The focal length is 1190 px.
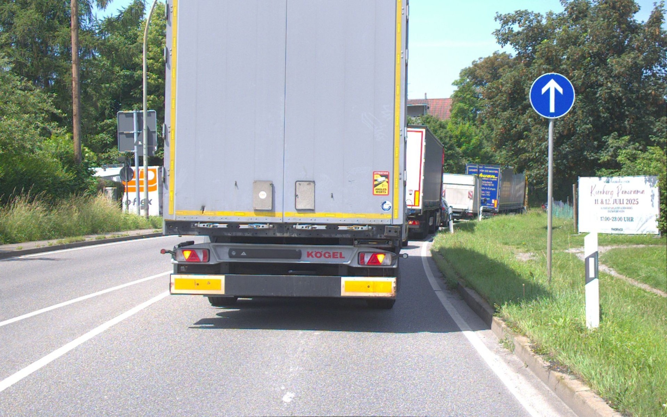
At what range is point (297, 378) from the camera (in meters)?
9.56

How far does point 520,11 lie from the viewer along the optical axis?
163 ft

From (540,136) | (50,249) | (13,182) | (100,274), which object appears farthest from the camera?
(540,136)

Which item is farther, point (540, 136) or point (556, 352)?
point (540, 136)

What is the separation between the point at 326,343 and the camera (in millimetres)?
11951

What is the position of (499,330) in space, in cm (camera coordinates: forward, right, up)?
(1311, 186, -138)

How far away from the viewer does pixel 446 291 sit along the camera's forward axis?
18377mm

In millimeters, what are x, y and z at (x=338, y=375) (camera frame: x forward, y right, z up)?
(9685, 62, -1382)

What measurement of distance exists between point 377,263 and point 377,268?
0.14 feet

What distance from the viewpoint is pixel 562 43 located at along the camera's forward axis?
4077 centimetres

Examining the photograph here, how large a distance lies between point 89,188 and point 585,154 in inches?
657

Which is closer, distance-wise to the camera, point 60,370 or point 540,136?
point 60,370

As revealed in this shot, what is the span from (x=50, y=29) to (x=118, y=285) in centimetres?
3265

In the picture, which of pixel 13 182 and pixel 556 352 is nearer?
pixel 556 352

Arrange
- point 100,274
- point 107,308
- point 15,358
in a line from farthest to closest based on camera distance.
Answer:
point 100,274 → point 107,308 → point 15,358

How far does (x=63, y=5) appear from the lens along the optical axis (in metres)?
46.5

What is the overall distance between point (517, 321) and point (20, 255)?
1490cm

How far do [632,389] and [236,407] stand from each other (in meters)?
2.69

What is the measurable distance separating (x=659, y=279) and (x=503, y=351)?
12273 mm

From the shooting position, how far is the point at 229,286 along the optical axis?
41.1 feet

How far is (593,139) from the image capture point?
4034 cm

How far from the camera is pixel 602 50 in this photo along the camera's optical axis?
40.7 meters

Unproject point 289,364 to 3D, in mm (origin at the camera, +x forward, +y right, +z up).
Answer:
(10314, -366, -1380)
